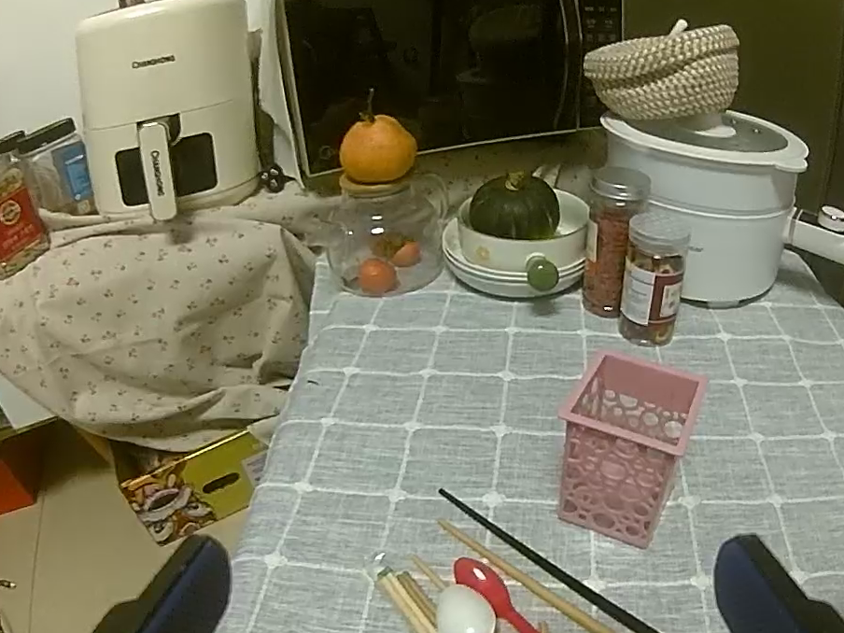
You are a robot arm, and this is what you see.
Prompt: Ignore everything else; how wide is the pink basket (m)? A rough figure will do.
Response: 0.07

Prompt: Ignore everything else; how wide is the green squash (m)? A rough figure will do.
Response: 0.09

Prompt: Looking at this photo, what's the depth of the green squash (m)? A rough figure will do.
Response: 0.58

Prompt: How long is it, the pink basket (m)? A rough figure will do.
Response: 0.12

Prompt: Which lies at a shorter distance from the camera: the pink basket or the microwave?
Response: pink basket

Prompt: For the log: distance between the microwave at (466,48) and the pink basket at (653,401) (m)? A rough figure will do.
Response: 0.48

